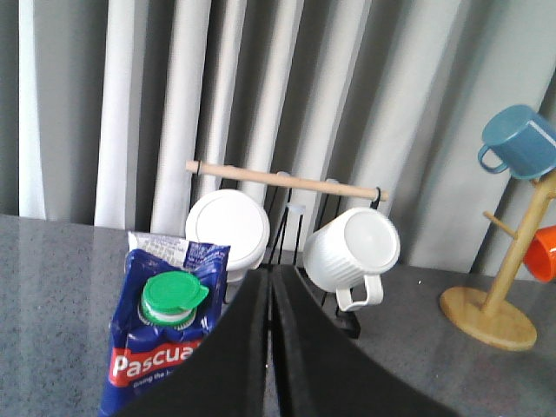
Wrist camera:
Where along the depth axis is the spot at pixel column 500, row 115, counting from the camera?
~539 mm
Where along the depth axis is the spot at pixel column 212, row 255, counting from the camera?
~268 mm
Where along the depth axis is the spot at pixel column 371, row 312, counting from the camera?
~602 mm
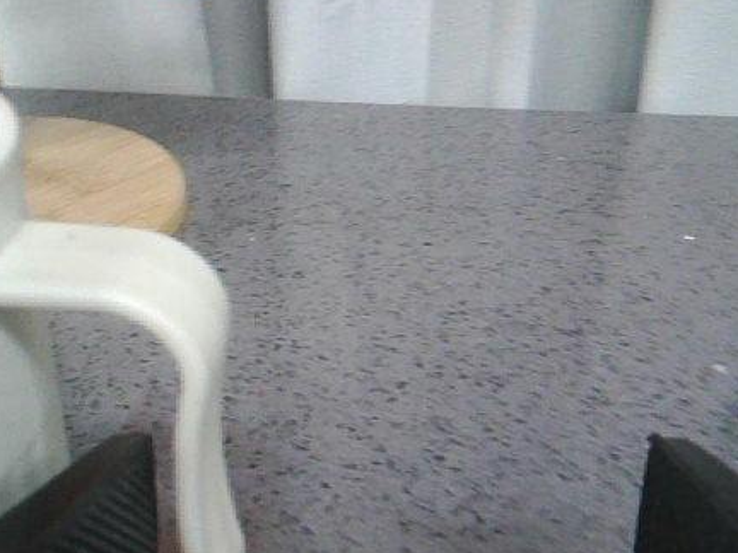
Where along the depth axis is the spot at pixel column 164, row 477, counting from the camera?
~192 mm
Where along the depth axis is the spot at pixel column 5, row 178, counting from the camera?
~110 mm
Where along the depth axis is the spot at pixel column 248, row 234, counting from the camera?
~293 mm
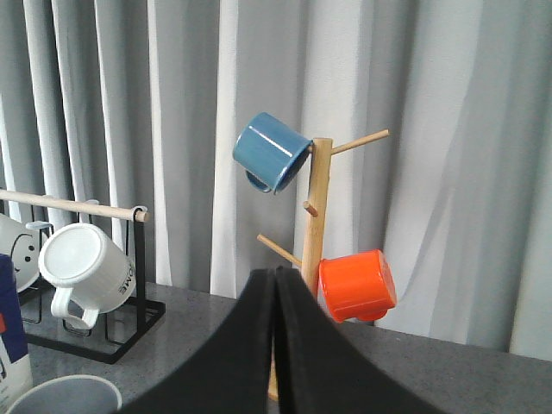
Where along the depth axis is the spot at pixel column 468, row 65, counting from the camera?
~508 mm
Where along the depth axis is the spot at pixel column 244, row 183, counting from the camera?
~661 mm
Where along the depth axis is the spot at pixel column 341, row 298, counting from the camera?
~472 mm
